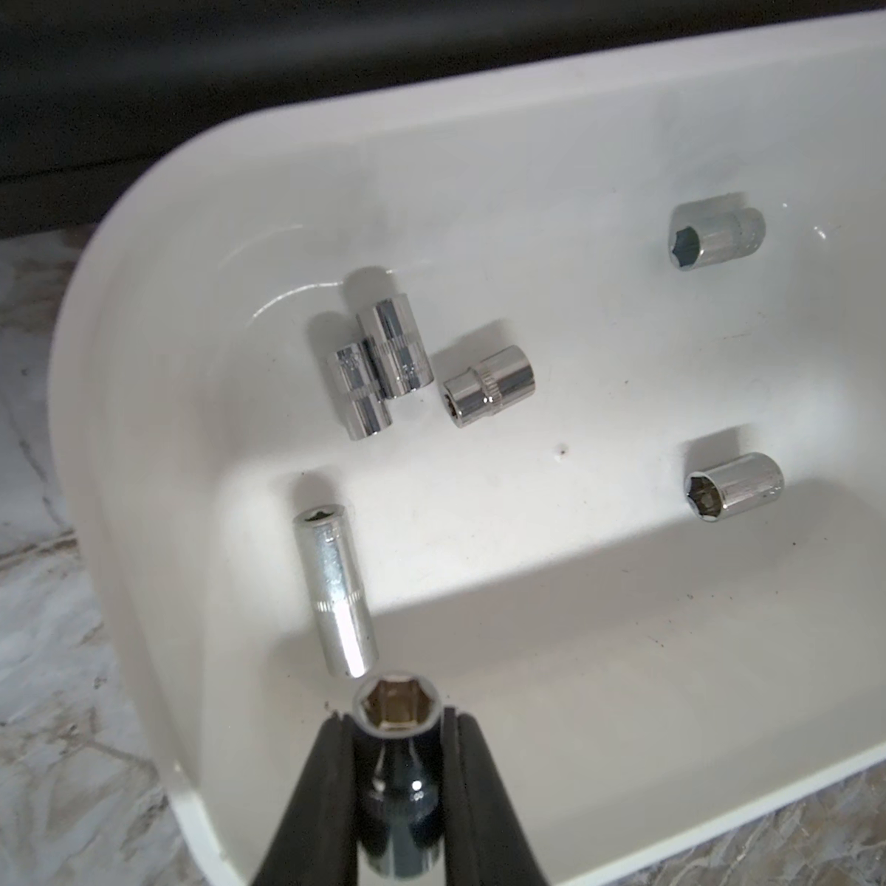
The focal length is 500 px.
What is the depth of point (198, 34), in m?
0.080
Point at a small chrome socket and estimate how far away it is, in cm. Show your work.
Position in the image: (499, 382)
Opposite edges: (448, 410), (529, 364)
Apparent size = sqrt((529 - 448)^2 + (410 - 364)^2) = 93 px
Real size ≈ 2.8 cm
Distance = focal length * real size / apparent size = 500 * 2.8 / 93 = 15.1 cm
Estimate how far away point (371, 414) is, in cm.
14.5
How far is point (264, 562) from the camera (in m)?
0.153
